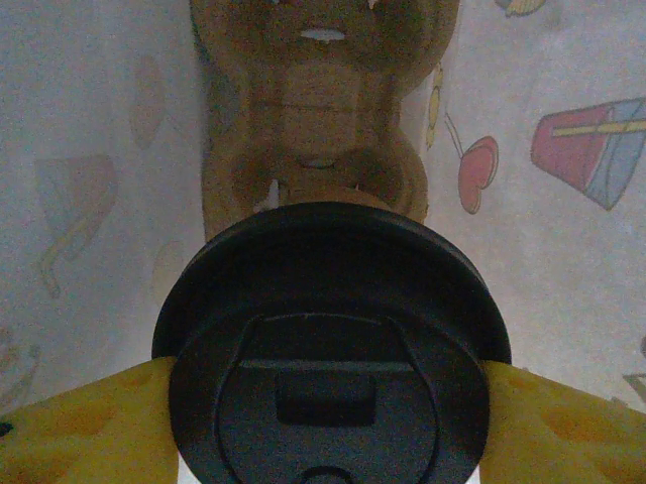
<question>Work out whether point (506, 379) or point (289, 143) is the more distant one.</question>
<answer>point (289, 143)</answer>
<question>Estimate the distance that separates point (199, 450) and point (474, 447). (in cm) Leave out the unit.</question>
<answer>5.7</answer>
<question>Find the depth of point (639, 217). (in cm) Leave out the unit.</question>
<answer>8.7</answer>
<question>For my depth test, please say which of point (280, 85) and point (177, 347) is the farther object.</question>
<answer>point (280, 85)</answer>
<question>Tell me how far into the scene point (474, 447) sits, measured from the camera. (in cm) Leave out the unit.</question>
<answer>8.0</answer>
